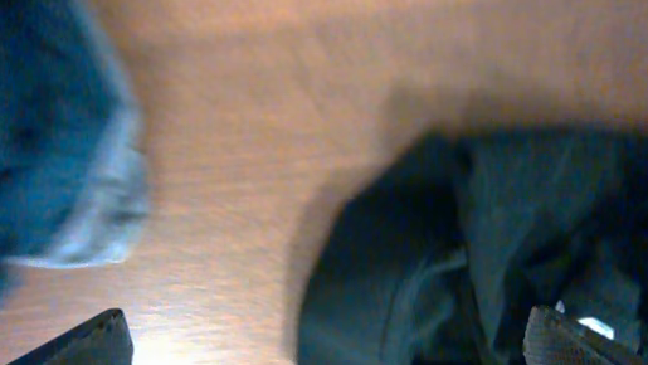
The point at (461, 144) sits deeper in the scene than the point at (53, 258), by two inches.
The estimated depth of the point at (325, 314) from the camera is ten inches.
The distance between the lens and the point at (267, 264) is ten inches.
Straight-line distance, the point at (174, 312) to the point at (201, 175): four inches.
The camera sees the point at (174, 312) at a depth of ten inches.
